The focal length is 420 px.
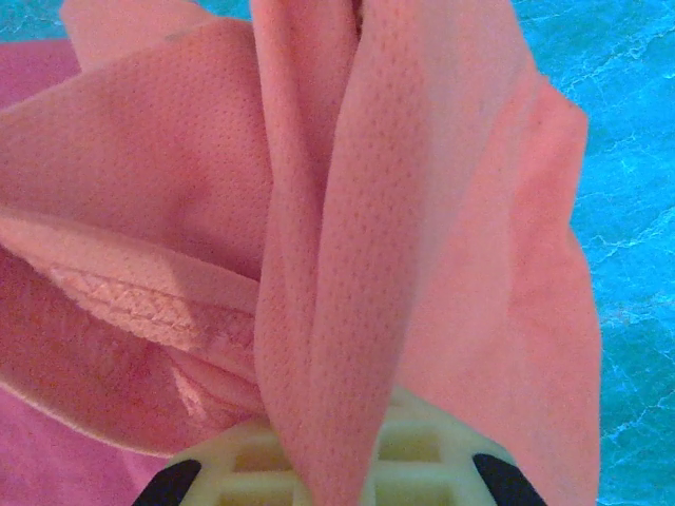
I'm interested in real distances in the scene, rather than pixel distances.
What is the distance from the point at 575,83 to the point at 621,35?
28 mm

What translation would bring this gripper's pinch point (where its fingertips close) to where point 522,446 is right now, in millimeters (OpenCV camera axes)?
(71, 38, 63)

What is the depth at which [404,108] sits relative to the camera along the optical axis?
5.7cm

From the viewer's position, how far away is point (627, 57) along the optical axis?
18.5 centimetres

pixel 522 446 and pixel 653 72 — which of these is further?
pixel 653 72

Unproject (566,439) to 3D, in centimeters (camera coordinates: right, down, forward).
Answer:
(9.8, 7.7, 17.1)

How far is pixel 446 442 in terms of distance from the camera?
0.067m

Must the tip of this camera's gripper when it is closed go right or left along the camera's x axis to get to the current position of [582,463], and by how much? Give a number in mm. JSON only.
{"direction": "right", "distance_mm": 107}

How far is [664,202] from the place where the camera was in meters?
0.182

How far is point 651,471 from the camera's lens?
183 mm

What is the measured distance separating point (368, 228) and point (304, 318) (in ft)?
0.057

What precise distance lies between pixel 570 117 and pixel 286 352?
17.0 centimetres

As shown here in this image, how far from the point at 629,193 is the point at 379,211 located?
0.593 feet

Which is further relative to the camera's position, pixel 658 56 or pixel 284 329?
pixel 658 56

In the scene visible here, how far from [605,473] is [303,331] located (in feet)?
0.653

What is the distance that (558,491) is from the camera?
171 mm

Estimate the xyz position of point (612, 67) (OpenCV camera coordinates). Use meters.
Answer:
(0.127, -0.084, 0.186)

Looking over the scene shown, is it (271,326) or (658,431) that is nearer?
(271,326)

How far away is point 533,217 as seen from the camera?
0.168m

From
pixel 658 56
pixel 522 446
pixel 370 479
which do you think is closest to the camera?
pixel 370 479

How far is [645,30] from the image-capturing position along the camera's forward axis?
183 mm

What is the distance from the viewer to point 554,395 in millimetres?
168

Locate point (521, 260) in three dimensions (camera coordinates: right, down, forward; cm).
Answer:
(7.5, 0.3, 16.5)

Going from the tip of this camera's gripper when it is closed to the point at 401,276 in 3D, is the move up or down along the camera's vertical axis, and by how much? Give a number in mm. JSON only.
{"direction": "up", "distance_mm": 32}

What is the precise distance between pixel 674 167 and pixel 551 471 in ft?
0.465

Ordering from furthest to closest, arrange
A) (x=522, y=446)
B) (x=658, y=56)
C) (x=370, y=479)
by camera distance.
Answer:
(x=658, y=56), (x=522, y=446), (x=370, y=479)

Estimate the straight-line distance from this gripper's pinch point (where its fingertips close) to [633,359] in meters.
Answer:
0.162
